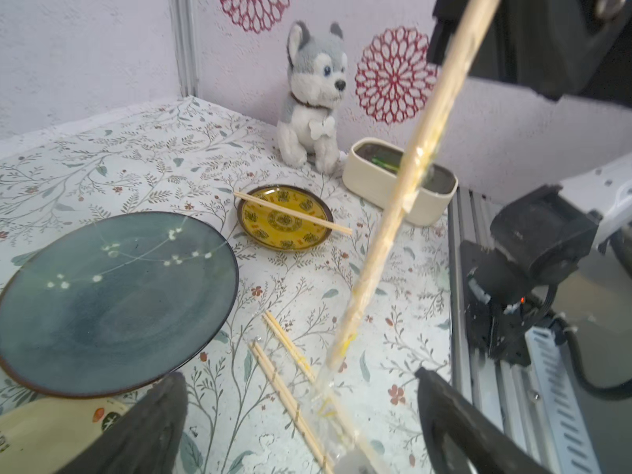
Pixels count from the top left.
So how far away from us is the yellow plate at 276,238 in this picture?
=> 397 mm.
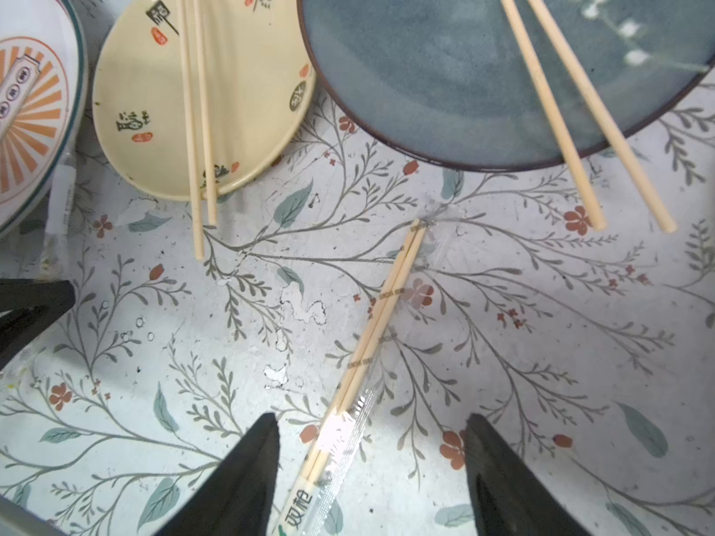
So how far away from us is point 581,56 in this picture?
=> 148 mm.
